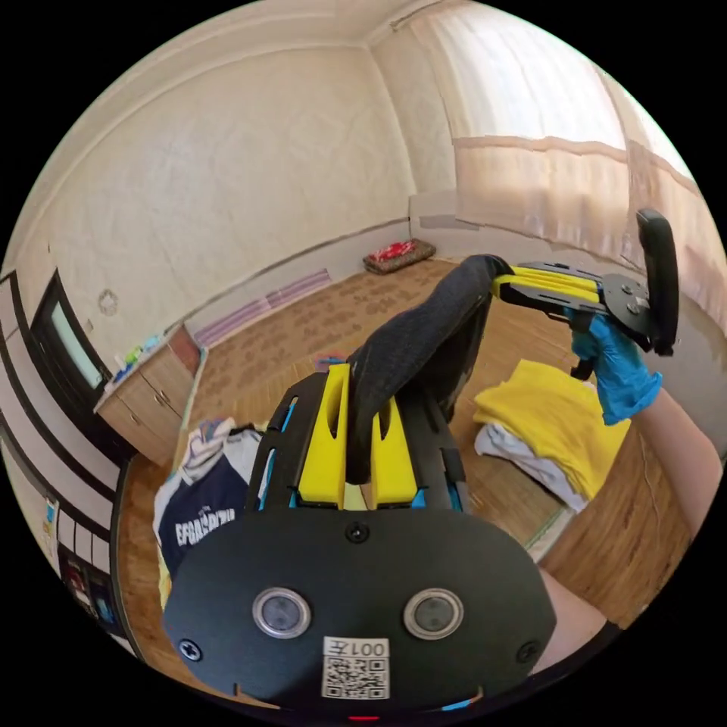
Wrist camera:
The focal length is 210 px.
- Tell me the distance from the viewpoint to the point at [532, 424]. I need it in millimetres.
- The camera is 322 millimetres from the point at [532, 424].
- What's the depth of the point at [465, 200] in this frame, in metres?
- I'd estimate 1.145 metres.
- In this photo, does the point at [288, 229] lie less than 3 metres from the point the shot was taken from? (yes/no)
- yes
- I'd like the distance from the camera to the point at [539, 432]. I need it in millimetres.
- That's 303 millimetres.
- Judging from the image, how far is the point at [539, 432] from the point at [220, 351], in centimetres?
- ~179.3 centimetres
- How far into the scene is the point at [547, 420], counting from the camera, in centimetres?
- The depth is 31.1 centimetres.
